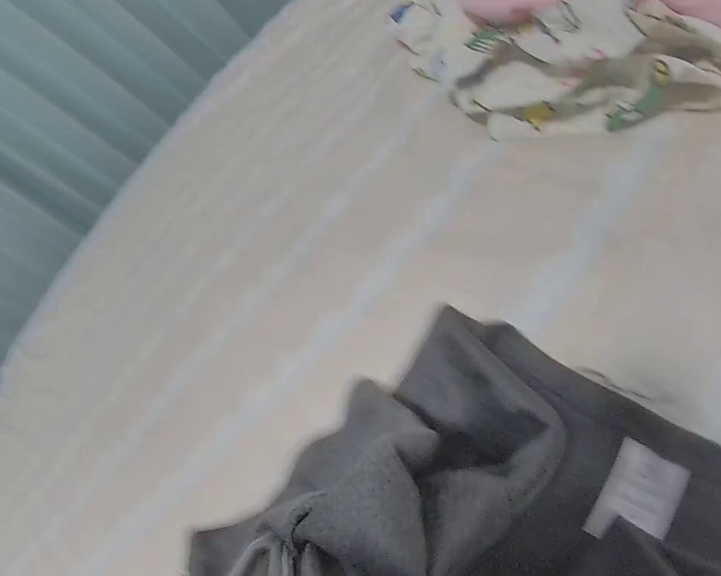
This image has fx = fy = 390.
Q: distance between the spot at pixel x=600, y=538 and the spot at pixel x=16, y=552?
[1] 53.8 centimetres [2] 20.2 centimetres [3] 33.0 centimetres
1
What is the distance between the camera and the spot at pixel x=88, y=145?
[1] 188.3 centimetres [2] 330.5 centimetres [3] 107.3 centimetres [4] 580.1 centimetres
3
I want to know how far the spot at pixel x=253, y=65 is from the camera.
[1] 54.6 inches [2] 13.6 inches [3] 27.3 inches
3
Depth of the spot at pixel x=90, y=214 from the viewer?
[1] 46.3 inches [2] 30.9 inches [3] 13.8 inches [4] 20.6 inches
1
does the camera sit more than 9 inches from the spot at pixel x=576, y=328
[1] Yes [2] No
2
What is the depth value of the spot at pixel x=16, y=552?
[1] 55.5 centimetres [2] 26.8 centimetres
2
